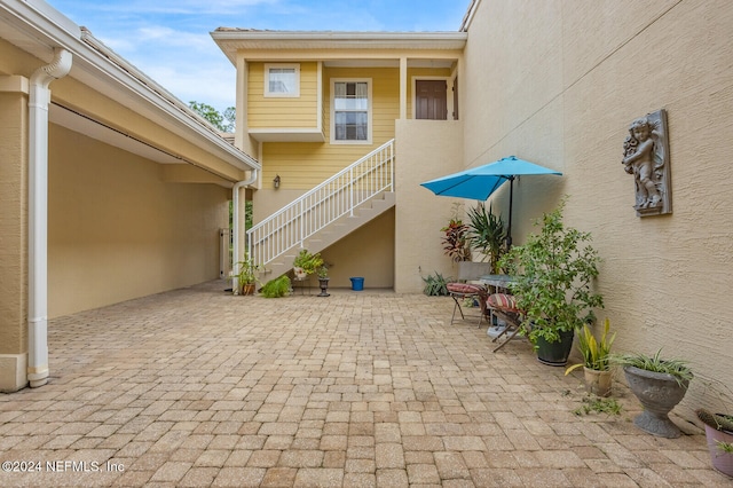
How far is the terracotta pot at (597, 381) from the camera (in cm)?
279.9
